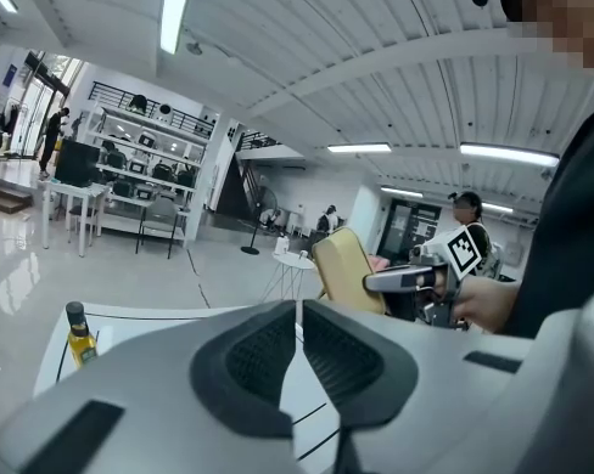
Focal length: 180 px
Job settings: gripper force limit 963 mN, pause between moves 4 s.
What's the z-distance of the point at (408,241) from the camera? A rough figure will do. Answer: The depth is 4.4 m.
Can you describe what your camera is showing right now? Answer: A wide-angle view of a bright indoor space with white shelves, tables and several people, with gripper jaws in the foreground and a hand-held device near a yellowish object on the right.
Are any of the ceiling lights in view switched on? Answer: Yes, several are lit.
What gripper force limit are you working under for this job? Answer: 963 mN
